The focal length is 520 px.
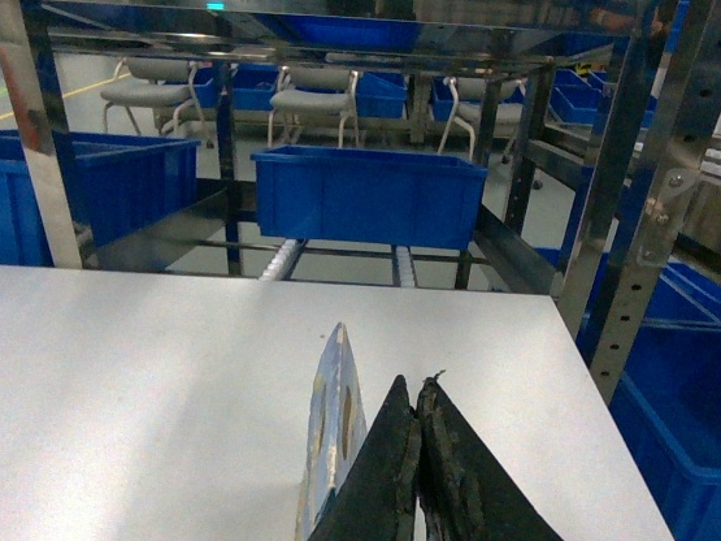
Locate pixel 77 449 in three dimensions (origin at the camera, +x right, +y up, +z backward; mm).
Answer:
(-231, -146, -424)

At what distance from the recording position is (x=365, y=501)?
68mm

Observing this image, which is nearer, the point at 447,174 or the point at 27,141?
the point at 27,141

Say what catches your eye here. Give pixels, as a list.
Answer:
- flower gift bag (331, 429)

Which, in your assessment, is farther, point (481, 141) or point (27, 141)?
point (481, 141)

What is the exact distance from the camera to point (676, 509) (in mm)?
732

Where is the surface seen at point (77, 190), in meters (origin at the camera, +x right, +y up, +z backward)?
(-0.355, 0.101, -0.653)

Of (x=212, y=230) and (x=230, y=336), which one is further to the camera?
(x=212, y=230)

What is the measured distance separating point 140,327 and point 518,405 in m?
0.408

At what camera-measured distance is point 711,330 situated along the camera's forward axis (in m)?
1.094

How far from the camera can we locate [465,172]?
1.038m

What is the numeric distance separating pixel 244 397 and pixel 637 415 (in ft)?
2.236

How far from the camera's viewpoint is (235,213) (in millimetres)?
1412

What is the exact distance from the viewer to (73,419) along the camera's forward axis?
1.486 ft

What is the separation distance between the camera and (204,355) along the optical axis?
1.761 feet

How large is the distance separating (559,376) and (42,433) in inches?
18.96

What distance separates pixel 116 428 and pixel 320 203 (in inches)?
27.72

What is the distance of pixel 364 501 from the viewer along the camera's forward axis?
68 millimetres
